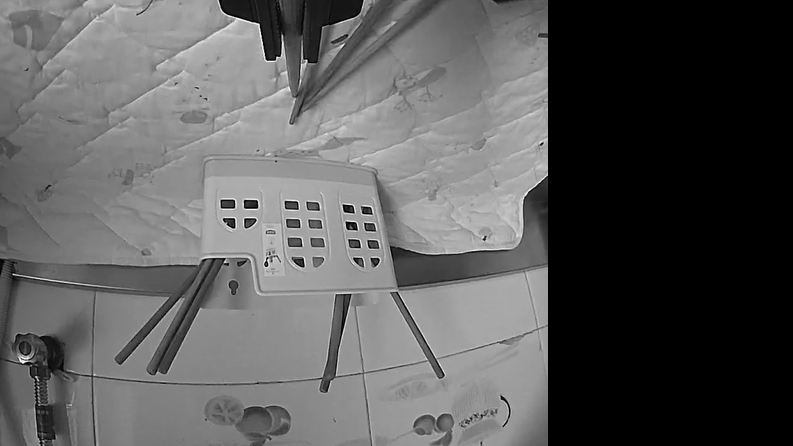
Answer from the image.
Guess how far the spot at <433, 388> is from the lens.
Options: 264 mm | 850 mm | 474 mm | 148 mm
474 mm
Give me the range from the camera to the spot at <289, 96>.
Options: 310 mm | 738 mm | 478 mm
310 mm
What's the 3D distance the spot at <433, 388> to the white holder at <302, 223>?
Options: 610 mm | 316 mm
316 mm
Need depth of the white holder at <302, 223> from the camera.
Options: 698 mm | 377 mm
377 mm
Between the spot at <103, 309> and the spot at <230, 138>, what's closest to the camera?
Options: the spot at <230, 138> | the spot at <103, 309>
the spot at <230, 138>
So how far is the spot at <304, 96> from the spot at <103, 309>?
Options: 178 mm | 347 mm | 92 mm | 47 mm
347 mm
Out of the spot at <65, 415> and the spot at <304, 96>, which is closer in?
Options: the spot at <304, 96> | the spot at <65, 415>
the spot at <304, 96>
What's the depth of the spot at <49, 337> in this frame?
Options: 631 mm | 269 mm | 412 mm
412 mm
